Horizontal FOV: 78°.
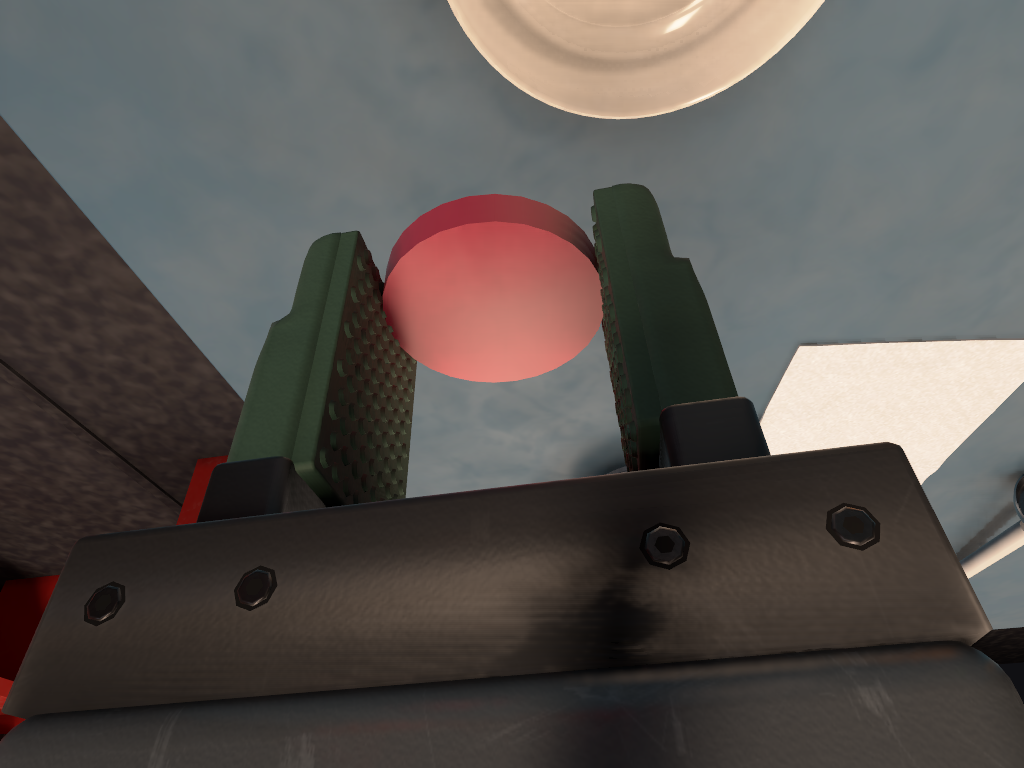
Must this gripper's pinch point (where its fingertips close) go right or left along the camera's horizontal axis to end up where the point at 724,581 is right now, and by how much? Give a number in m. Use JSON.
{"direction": "right", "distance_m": 0.024}

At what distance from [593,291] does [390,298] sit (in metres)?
0.039

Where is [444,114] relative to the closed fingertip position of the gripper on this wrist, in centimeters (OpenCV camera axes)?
(-2.3, -8.8, 12.3)

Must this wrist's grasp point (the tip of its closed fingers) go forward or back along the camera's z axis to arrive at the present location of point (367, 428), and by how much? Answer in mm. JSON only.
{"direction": "back", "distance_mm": 24}

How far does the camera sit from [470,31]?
0.195 metres

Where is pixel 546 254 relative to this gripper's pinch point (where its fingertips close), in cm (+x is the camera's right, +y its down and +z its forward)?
(1.0, -0.3, -1.6)

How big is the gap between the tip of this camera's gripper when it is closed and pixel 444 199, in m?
0.169

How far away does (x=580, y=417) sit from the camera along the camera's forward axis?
0.419 m

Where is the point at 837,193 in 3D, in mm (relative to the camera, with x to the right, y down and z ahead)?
(149, -87, 288)

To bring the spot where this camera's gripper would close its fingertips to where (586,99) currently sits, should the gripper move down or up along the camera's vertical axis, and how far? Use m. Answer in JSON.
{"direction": "up", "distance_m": 0.078}

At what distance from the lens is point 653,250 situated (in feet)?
0.324

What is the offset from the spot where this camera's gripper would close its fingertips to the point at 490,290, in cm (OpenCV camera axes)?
(0.0, 0.3, -0.9)

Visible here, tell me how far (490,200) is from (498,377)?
0.043m

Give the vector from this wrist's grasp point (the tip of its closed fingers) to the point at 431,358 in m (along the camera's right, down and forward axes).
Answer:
(-0.014, 0.015, 0.005)

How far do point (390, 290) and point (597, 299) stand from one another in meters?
0.040

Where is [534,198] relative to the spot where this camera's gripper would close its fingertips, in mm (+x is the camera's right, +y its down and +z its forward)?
(14, -64, 155)

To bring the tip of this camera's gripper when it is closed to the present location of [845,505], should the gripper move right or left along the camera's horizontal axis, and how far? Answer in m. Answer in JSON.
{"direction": "right", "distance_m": 0.036}

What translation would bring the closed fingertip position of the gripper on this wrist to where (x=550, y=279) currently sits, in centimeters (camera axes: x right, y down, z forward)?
(1.1, 0.1, -1.1)

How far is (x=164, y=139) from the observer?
0.258 metres

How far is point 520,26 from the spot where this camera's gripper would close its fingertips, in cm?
13.0
